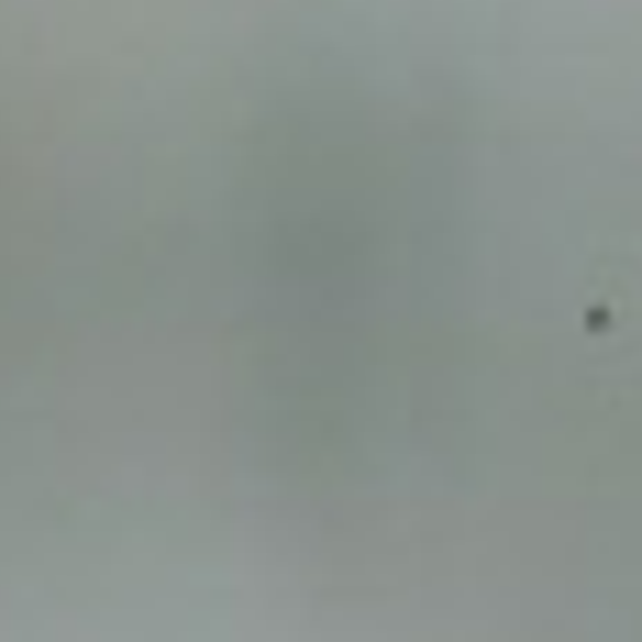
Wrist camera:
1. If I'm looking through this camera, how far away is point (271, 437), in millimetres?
303
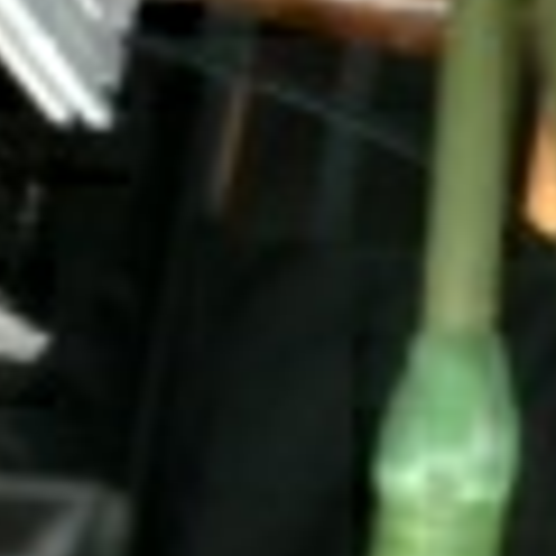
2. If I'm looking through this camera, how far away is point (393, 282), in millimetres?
1150
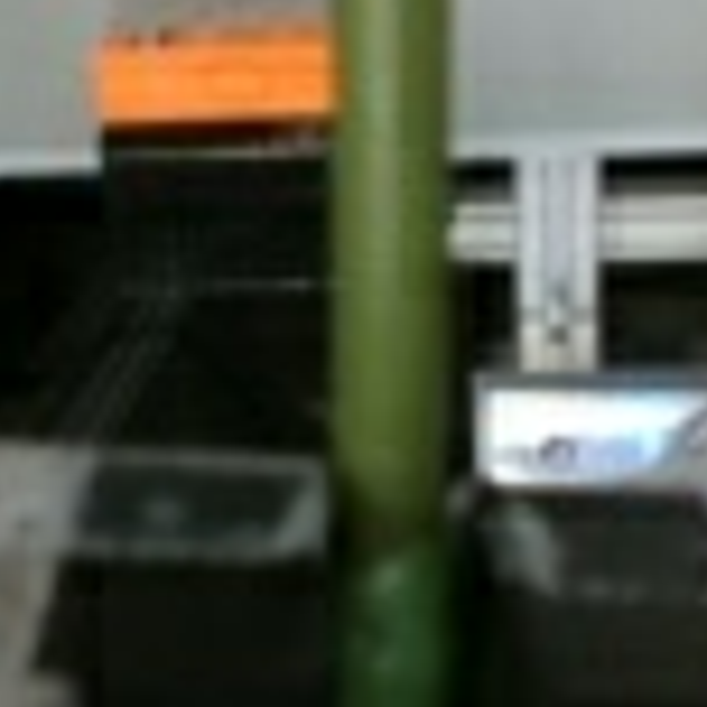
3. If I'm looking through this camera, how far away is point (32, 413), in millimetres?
983
